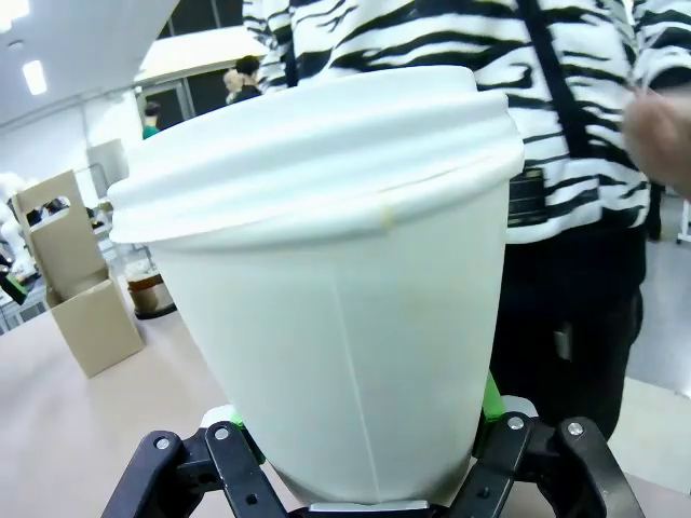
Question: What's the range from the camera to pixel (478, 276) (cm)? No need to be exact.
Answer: The range from the camera to pixel (478, 276) is 7 centimetres.

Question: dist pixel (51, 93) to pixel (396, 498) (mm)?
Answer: Taking depth into account, pixel (51, 93) and pixel (396, 498) are 5928 millimetres apart.

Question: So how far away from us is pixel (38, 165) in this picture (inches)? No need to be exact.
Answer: Pixel (38, 165) appears at a camera distance of 173 inches.

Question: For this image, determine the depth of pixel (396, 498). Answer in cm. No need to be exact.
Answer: The distance from the camera to pixel (396, 498) is 9 centimetres.

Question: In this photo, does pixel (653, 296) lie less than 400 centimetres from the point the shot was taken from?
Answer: Yep

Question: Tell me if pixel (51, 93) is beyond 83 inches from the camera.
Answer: Yep

